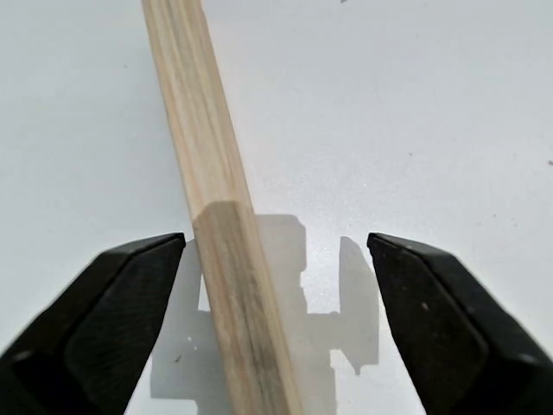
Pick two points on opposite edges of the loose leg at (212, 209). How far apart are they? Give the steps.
Physical size: about 2.2 cm
Edges: (190, 215), (250, 200)
Apparent size = sqrt((250 - 190)^2 + (215 - 200)^2) = 62 px
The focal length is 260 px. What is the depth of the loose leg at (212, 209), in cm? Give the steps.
Depth = focal length * physical size / apparent size = 260 * 2.2 / 62 = 9.2 cm
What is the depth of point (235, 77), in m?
0.133
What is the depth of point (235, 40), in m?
0.135
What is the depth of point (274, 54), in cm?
13.4
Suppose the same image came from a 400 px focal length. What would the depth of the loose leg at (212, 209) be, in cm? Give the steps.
Depth = focal length * physical size / apparent size = 400 * 2.2 / 62 = 14.2 cm
